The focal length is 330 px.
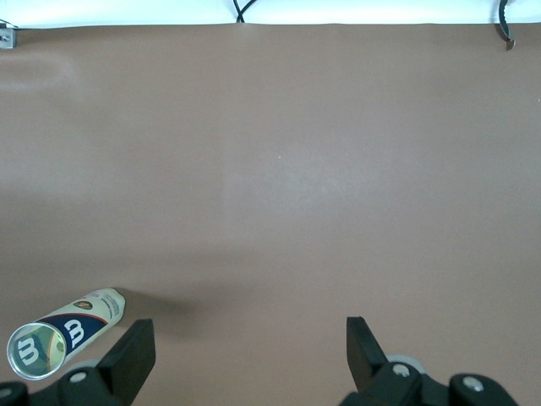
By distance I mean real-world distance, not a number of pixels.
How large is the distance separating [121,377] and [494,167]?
75.5 cm

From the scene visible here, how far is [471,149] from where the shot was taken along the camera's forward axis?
0.661 m

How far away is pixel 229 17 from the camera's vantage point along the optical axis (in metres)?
0.656

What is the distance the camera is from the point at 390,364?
108 mm

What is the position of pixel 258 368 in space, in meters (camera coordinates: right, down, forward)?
(-0.028, 0.322, 0.639)

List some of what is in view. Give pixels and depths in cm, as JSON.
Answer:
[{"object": "can", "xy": [63, 332], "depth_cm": 44.3}]

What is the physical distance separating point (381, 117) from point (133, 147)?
1.638ft

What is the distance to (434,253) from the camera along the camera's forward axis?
2.144 ft

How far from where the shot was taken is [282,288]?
64.5 cm

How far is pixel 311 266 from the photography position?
647 mm

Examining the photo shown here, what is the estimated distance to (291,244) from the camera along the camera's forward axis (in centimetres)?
64.8

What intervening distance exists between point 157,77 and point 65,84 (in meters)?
0.184

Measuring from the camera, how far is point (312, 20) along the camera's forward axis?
2.166ft

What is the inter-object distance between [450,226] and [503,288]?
16.6 centimetres

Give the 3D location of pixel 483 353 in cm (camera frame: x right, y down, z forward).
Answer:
(42.3, 29.8, 65.0)
